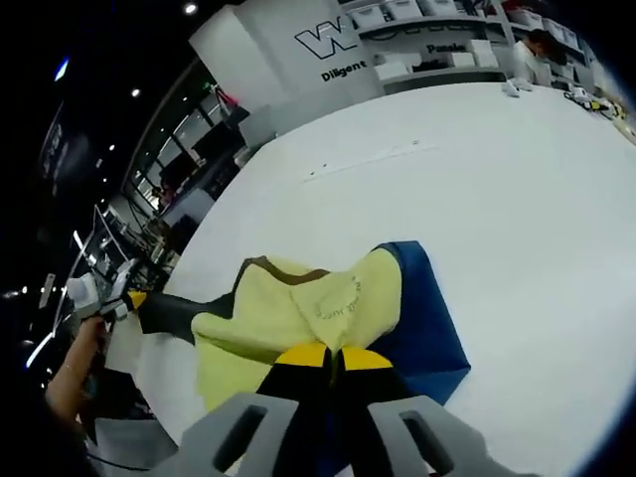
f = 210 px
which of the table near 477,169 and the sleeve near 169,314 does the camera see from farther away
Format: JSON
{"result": "sleeve"}

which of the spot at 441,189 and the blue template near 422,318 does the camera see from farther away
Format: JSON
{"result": "spot at 441,189"}

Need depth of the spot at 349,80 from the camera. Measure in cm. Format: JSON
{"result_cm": 183.2}

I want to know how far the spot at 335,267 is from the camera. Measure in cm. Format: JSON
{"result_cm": 24.4}

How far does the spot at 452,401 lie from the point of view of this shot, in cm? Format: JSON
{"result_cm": 10.6}

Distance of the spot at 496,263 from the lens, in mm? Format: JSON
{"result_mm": 155}

